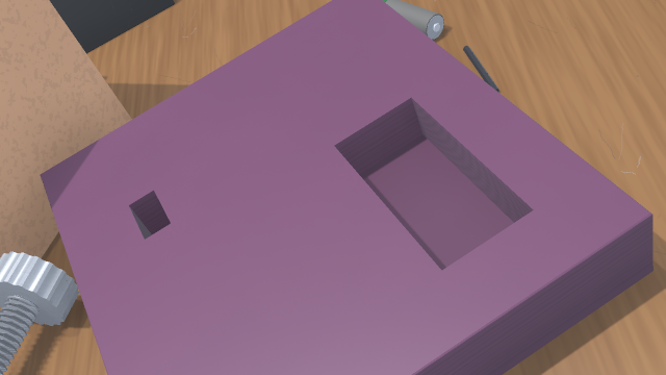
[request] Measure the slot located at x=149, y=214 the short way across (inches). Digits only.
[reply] 0.5
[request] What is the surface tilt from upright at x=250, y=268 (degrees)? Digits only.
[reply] 90
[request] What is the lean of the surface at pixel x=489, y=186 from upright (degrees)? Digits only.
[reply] 0
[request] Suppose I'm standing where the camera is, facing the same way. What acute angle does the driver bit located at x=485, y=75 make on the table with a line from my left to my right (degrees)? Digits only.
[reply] 75
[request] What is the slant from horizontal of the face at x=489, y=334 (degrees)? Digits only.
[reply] 90
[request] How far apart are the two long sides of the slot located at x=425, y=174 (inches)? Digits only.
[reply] 1.6
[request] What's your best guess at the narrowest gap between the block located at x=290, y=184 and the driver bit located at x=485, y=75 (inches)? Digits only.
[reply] 0.6
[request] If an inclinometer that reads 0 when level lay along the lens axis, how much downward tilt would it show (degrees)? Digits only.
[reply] 45
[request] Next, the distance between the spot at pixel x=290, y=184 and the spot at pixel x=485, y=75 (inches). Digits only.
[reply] 4.7
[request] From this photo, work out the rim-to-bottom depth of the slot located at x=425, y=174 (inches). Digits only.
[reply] 0.9
